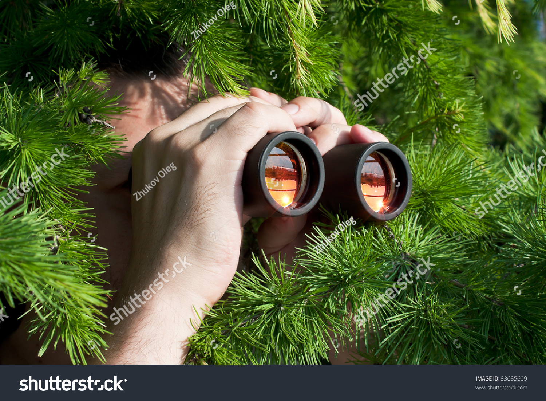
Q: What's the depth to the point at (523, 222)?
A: 35.2 cm
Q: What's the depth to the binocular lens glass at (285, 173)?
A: 34.3 cm
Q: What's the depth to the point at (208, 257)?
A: 33.1 cm
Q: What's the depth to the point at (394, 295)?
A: 31.9 cm
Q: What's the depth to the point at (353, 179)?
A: 33.6 cm
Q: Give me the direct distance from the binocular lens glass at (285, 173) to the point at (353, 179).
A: 4.9 cm
